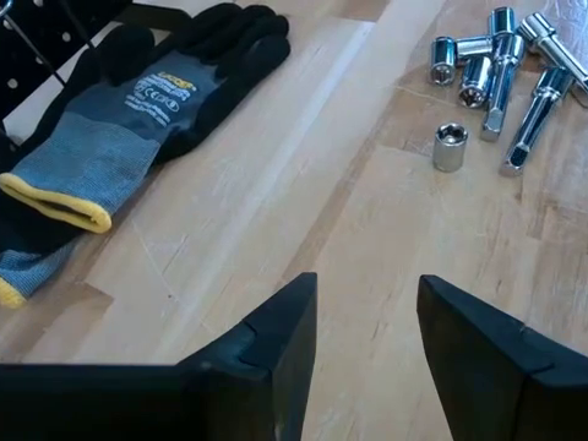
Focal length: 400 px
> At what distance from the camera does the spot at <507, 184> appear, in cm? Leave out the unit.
19.5
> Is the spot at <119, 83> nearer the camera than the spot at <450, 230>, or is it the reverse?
spot at <450, 230>
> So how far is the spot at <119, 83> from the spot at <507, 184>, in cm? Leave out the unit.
24.6
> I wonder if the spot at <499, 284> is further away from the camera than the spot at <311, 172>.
no
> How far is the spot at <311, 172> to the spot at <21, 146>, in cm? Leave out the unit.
18.7
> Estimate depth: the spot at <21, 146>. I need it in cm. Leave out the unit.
26.2
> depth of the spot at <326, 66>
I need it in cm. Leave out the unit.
27.3
